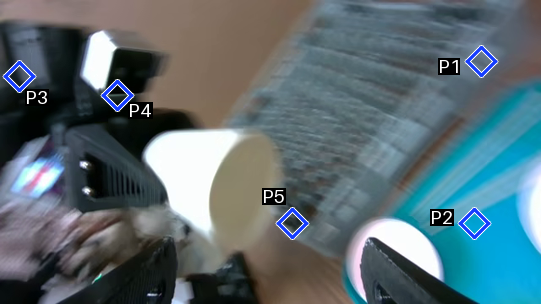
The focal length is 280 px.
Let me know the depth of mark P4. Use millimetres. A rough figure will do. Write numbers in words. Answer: two hundred twenty-one millimetres
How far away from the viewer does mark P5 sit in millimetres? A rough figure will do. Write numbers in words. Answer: four hundred eighty-seven millimetres
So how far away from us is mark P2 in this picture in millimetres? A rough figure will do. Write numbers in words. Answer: three hundred sixty-five millimetres
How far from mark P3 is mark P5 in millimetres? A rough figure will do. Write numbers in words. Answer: four hundred ten millimetres
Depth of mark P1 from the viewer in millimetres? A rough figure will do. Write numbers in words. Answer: three hundred ninety-nine millimetres
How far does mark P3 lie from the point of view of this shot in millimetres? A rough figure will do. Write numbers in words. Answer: two hundred thirty-eight millimetres
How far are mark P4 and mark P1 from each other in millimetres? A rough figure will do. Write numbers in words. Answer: four hundred seventy-nine millimetres
